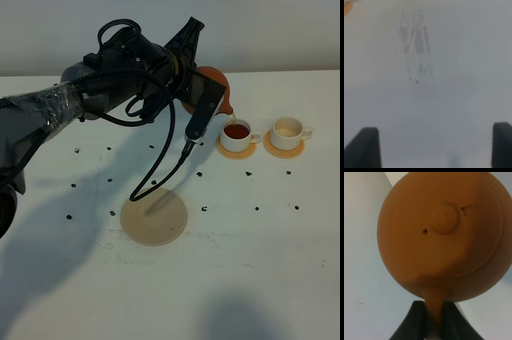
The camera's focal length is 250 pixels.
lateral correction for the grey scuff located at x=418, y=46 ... Left 0.6 cm.
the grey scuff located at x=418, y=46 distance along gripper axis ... 35.0 cm.
